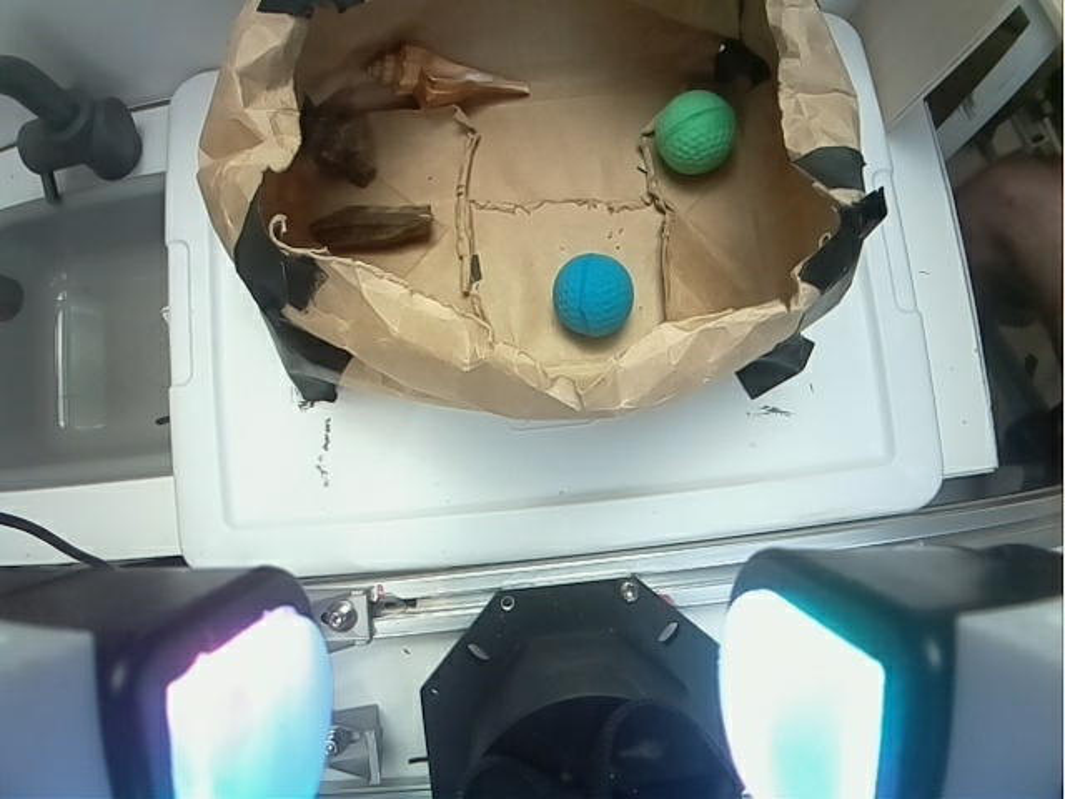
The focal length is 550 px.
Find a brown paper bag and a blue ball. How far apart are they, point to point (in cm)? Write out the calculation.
Brown paper bag: pixel (498, 375), depth ≈ 16.6 cm
Blue ball: pixel (593, 293), depth ≈ 26.2 cm
Gap across the image ≈ 6.3 cm
Depth gap = 26.2 − 16.6 = 9.6 cm
Straight-line distance = √(gap across the image² + depth gap²) = √(6.3² + 9.6²) = 11.5 cm
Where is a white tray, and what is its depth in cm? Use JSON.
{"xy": [549, 485], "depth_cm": 28.5}
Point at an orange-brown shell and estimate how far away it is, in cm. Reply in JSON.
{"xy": [450, 75], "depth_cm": 28.5}
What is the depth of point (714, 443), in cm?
28.5
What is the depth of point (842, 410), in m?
0.285
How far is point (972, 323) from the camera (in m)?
0.289
